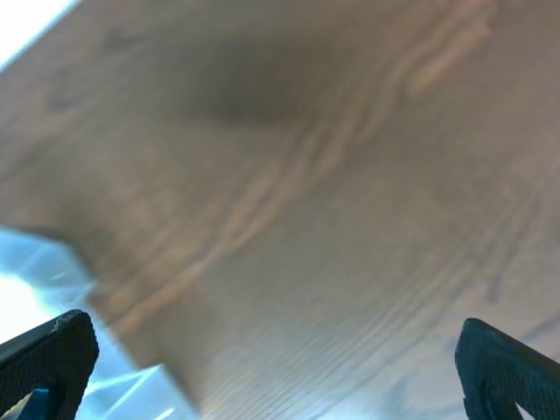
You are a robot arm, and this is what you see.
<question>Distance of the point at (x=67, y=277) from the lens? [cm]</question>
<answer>35.7</answer>
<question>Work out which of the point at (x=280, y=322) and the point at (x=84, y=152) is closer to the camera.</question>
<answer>point at (x=280, y=322)</answer>
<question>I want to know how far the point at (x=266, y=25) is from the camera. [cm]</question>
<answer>39.1</answer>
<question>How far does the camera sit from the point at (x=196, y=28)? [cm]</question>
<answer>40.2</answer>
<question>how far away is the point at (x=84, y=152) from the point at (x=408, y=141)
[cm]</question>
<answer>33.3</answer>
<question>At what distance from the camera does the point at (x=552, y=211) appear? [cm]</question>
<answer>32.5</answer>
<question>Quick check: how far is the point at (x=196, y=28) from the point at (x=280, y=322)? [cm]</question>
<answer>31.6</answer>
